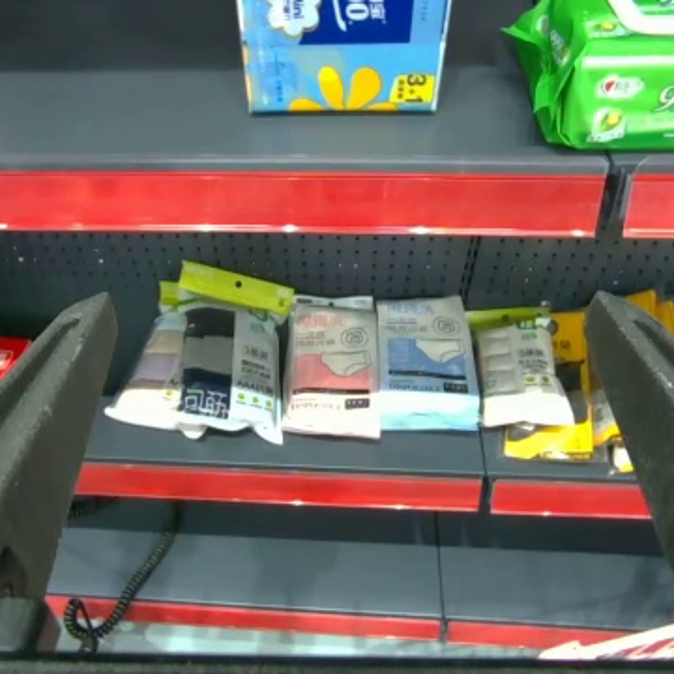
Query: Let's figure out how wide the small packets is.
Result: 11.1 cm.
